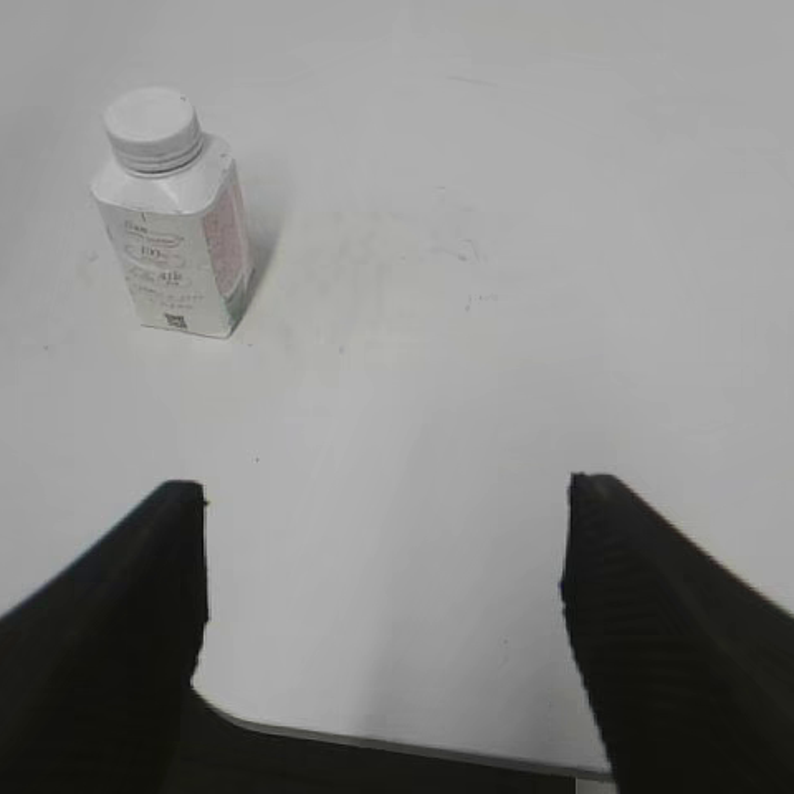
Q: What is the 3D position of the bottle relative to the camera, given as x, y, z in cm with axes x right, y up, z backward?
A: (-10.2, 7.8, -36.2)
